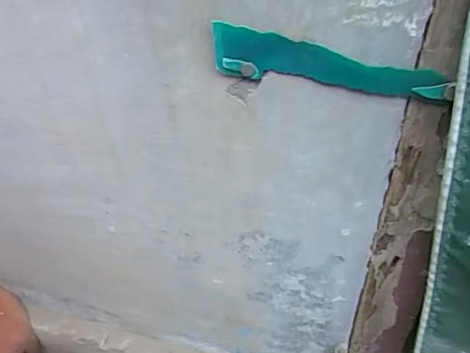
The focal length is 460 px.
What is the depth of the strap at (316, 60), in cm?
21.1
